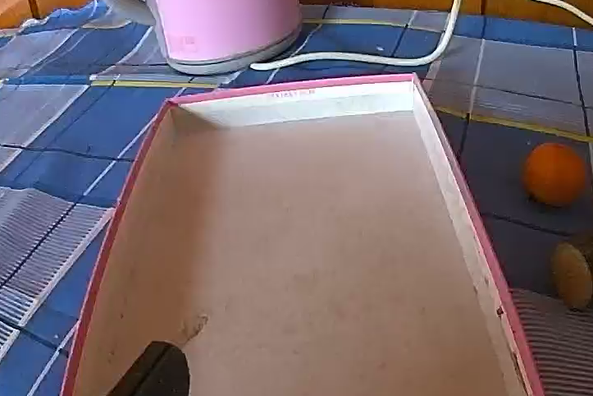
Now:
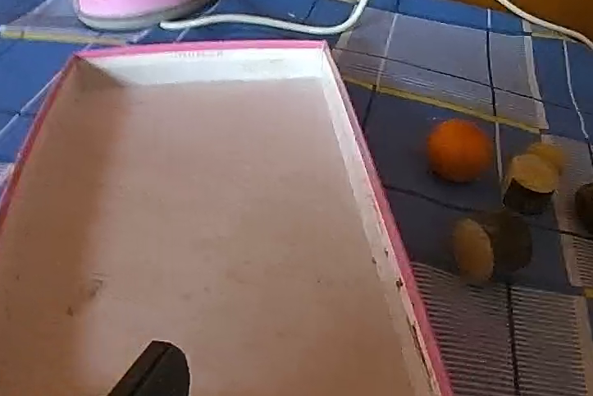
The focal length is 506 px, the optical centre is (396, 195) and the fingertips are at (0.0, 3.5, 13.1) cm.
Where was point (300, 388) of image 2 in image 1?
out of view
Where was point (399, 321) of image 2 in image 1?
[501, 348]
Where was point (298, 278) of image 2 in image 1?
[399, 310]
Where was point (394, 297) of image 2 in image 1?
[496, 324]
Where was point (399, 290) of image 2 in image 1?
[499, 317]
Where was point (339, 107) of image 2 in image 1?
[432, 137]
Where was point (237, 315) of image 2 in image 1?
[339, 348]
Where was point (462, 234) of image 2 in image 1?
[560, 258]
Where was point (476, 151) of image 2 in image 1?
[571, 173]
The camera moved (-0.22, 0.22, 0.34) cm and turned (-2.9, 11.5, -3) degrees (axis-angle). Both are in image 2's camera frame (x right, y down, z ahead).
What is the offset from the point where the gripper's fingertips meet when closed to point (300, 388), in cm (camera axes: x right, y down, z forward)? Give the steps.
Same point in image 1: out of view, so can't triangulate
Depth by eye ≈ 18.8 cm
Right of the camera ≈ -3.8 cm
Down from the camera ≈ 7.6 cm
Offset = (right, down, depth) − fingertips = (-3.8, 7.6, 18.8) − (0.0, 3.5, 13.1) = (-3.8, 4.1, 5.7) cm
Is that point where the fingertips would close? no
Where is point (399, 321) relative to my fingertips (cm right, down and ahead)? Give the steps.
Same point in image 1: (501, 348)
Lens distortion: too large to triangulate
Depth by eye ≈ 21.2 cm
Right of the camera = (x − centre x) × depth ÷ focal length = (399 − 396) × 21.2 ÷ 506 = 0.1 cm
Down from the camera = (y − centre y) × depth ÷ focal length = (321 − 195) × 21.2 ÷ 506 = 5.3 cm
Offset = (right, down, depth) − fingertips = (0.1, 5.3, 21.2) − (0.0, 3.5, 13.1) = (0.1, 1.8, 8.1) cm
Is that point where the fingertips would close? no
